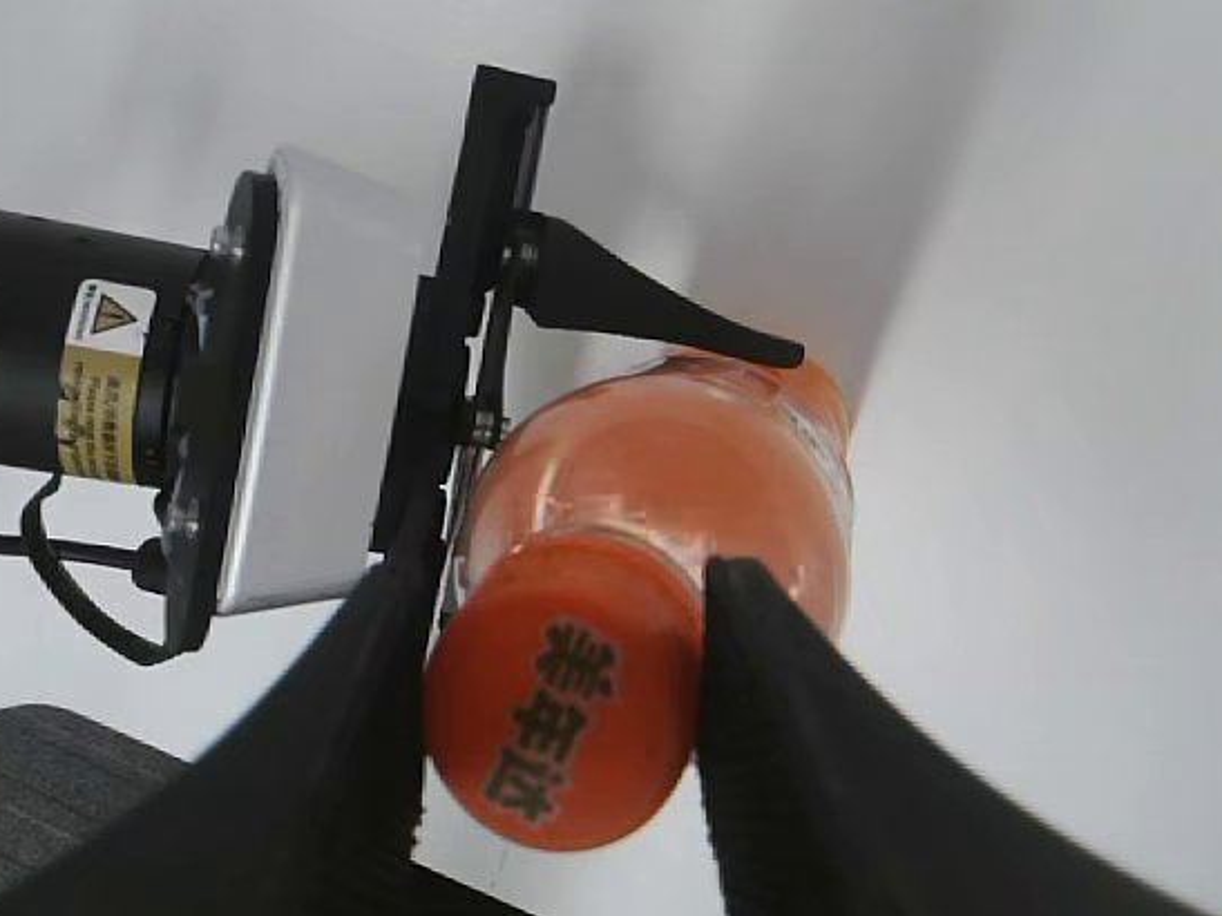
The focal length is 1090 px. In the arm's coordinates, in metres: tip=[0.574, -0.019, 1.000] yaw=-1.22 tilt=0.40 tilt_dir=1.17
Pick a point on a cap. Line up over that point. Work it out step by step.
Cap: at (564, 693)
Where the gripper would land: (568, 647)
Offset right in the image: about 0.002 m
Offset up in the image: about -0.001 m
Image right, in the arm's axes = (cos(yaw), sin(yaw)) = (cos(-1.22), sin(-1.22)) = (0.344, -0.939)
Image up, in the arm's axes = (-sin(yaw), cos(yaw)) = (0.939, 0.344)
Move = offset right * image right + offset up * image up = 0.002 * (0.344, -0.939) + (-0.001) * (0.939, 0.344) = (0.000, -0.002) m
New position = tip + move = (0.574, -0.019) + (0.000, -0.002) = (0.574, -0.021) m
Distance to move = sqrt(0.000^2 + (-0.002)^2) = 0.002 m
Lined up to begin with (within 0.02 m)? 0.002 < 0.02, so yes
